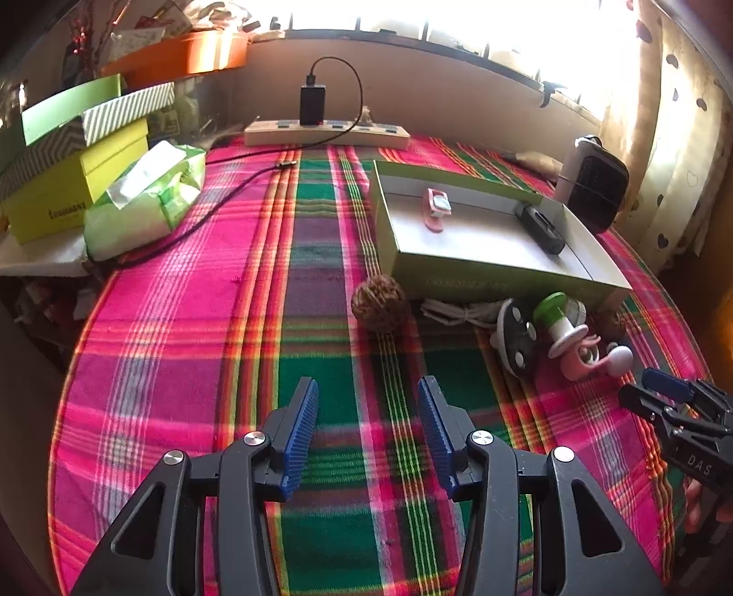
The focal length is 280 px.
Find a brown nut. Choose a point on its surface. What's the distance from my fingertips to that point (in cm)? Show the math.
Where the fingertips would meet: at (365, 386), depth: about 13.1 cm
Brown nut: at (379, 303), depth: about 13.6 cm
Ahead = object depth - fingertip depth = 13.6 - 13.1 = 0.5 cm
Right of the fingertips: about 0.7 cm
Down from the fingertips: about -3.9 cm
Distance = sqrt(ahead^2 + right^2 + down^2) = sqrt(0.5^2 + 0.7^2 + (-3.9)^2) = 4.0 cm
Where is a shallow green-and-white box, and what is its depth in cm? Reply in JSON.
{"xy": [505, 270], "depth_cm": 15.5}
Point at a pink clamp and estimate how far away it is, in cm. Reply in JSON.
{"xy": [583, 359], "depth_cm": 14.7}
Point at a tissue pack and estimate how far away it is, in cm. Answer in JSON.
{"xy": [147, 201], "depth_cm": 15.1}
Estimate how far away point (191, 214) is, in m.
0.207
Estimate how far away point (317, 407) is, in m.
0.120
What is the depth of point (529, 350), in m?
0.139
